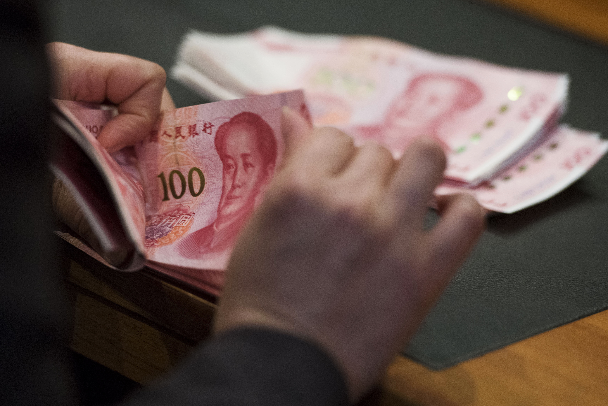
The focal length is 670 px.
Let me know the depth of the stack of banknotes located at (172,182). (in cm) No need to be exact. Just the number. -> 29
